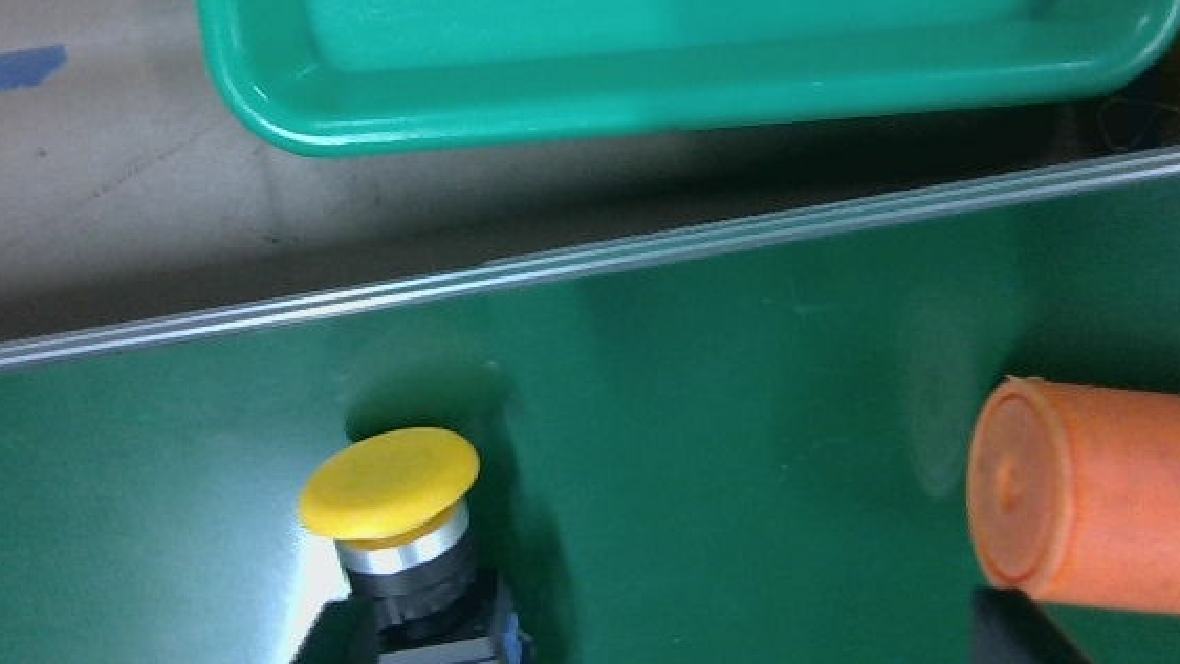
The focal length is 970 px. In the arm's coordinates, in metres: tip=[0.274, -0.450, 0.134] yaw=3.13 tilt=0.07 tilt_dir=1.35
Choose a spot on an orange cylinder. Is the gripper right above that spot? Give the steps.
Orange cylinder: at (1116, 499)
Going straight down, the gripper lands at: (652, 468)
Error right in the picture ≈ 0.092 m
Error up in the picture ≈ 0.004 m
Picture right, in the arm's axes = (cos(yaw), sin(yaw)) = (cos(3.13), sin(3.13)) = (-1.000, 0.012)
Picture up, in the arm's axes = (-sin(yaw), cos(yaw)) = (-0.012, -1.000)
Move = error right * picture right + error up * picture up = 0.092 * (-1.000, 0.012) + 0.004 * (-0.012, -1.000) = (-0.092, -0.003) m
New position = tip + move = (0.274, -0.450) + (-0.092, -0.003) = (0.182, -0.453) m
Distance to move = sqrt((-0.092)^2 + (-0.003)^2) = 0.092 m
Lined up (within 0.02 m)? 0.092 >= 0.02, so no
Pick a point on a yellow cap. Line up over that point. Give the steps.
Yellow cap: at (384, 489)
Going straight down, the gripper lands at: (652, 468)
Error right in the picture ≈ -0.058 m
Error up in the picture ≈ 0.004 m
Picture right, in the arm's axes = (cos(yaw), sin(yaw)) = (cos(3.13), sin(3.13)) = (-1.000, 0.012)
Picture up, in the arm's axes = (-sin(yaw), cos(yaw)) = (-0.012, -1.000)
Move = error right * picture right + error up * picture up = -0.058 * (-1.000, 0.012) + 0.004 * (-0.012, -1.000) = (0.058, -0.005) m
New position = tip + move = (0.274, -0.450) + (0.058, -0.005) = (0.332, -0.455) m
Distance to move = sqrt(0.058^2 + (-0.005)^2) = 0.058 m
Already lined up (within 0.02 m)? 0.058 >= 0.02, so no
